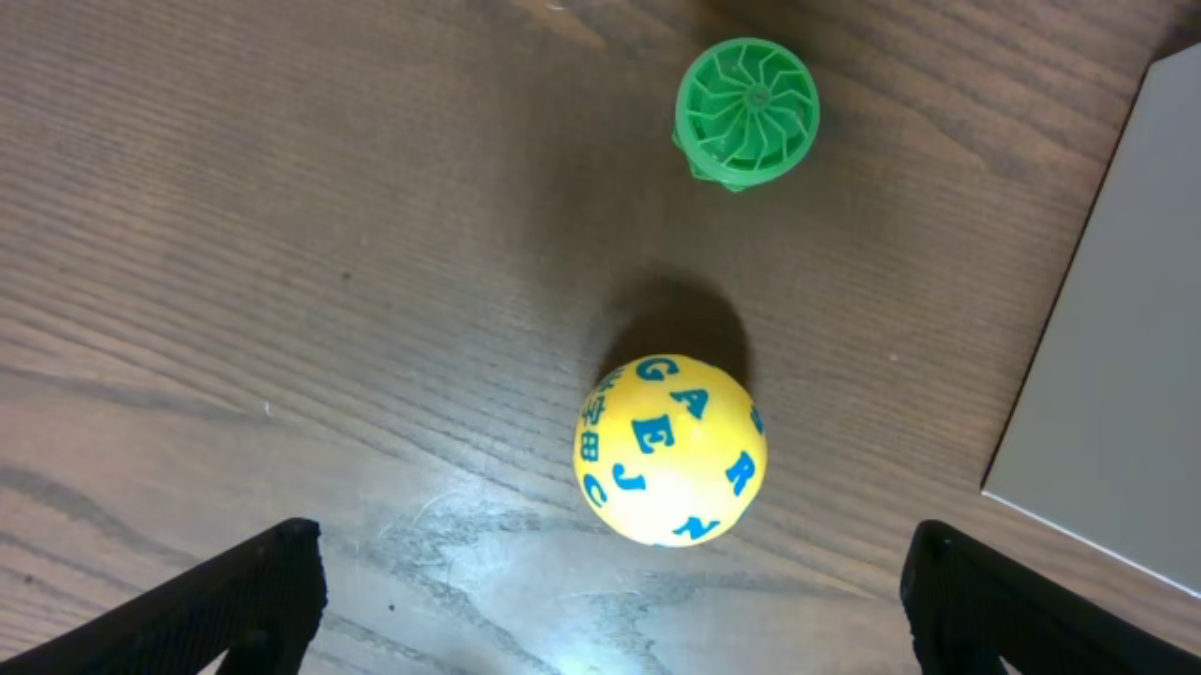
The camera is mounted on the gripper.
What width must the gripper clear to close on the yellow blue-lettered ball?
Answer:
Close to 6.2 centimeters.
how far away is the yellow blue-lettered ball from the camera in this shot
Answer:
18.4 centimeters from the camera.
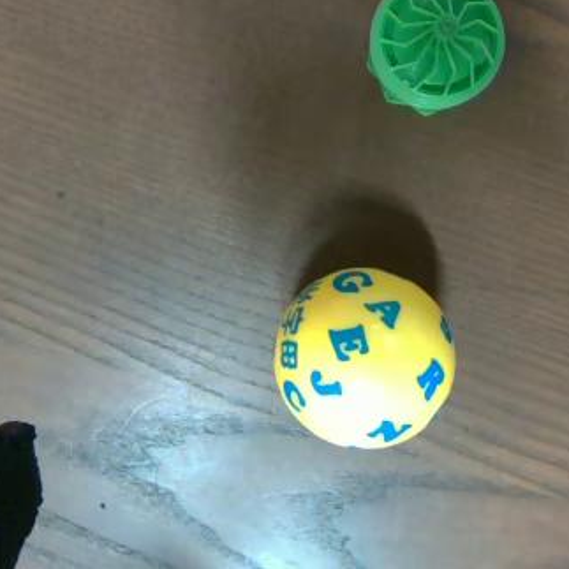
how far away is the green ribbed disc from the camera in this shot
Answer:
21.7 centimeters from the camera.
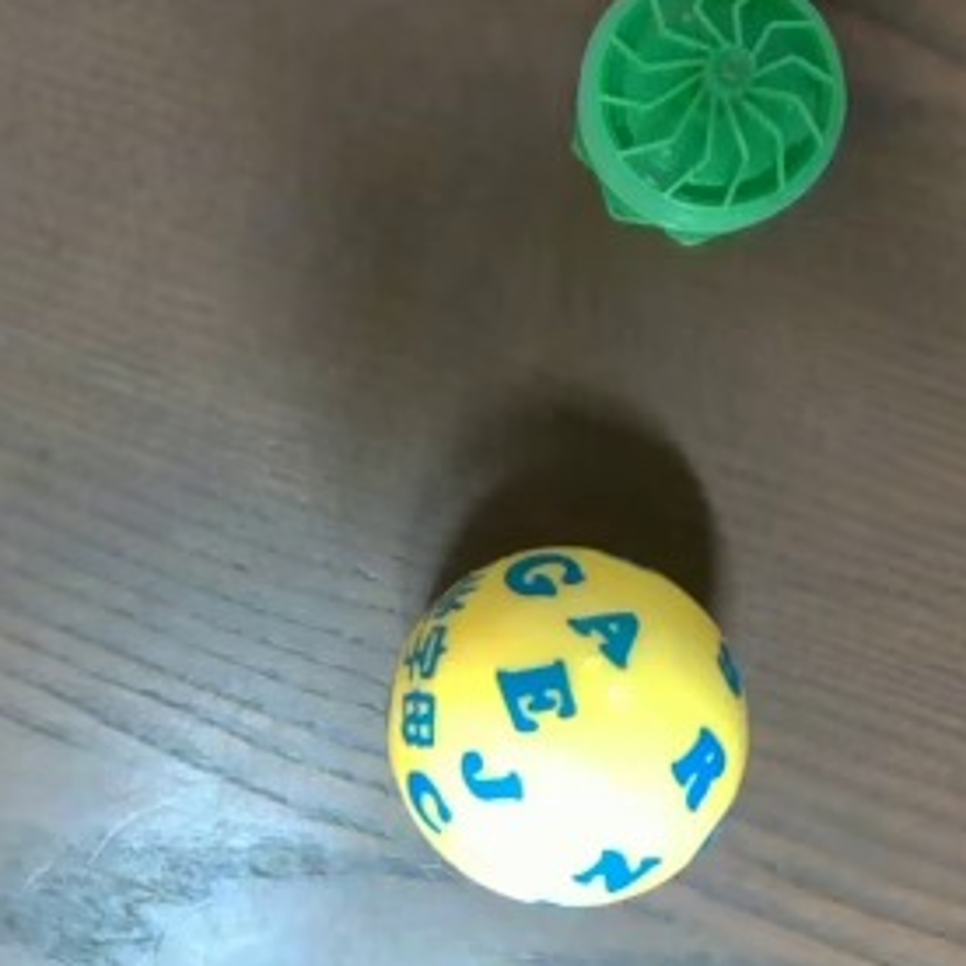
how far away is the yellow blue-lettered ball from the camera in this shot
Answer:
18.5 centimeters from the camera.
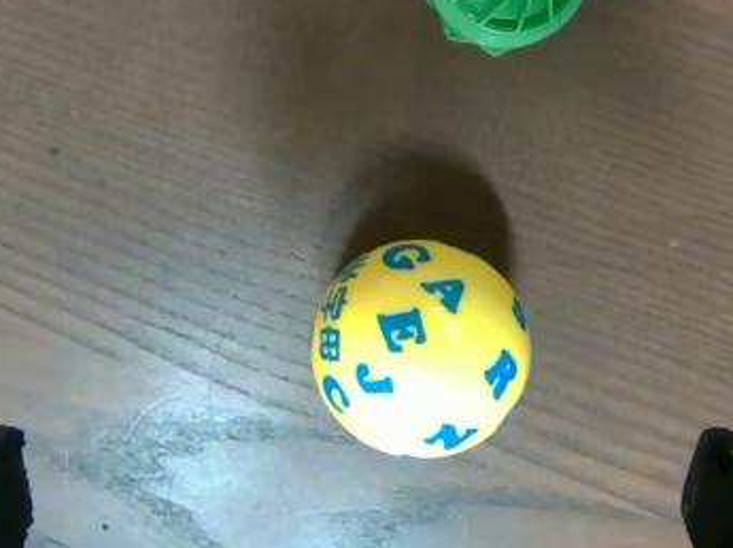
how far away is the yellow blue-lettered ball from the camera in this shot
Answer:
18.4 centimeters from the camera.
